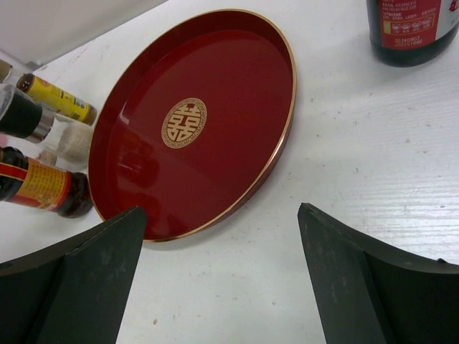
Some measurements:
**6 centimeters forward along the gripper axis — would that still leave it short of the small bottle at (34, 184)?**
yes

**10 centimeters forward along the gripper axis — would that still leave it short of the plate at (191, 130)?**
yes

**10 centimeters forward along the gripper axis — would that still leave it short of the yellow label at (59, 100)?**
yes

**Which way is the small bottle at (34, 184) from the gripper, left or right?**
left

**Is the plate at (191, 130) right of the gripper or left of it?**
left

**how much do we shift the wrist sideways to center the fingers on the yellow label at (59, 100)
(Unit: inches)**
left: 9.9

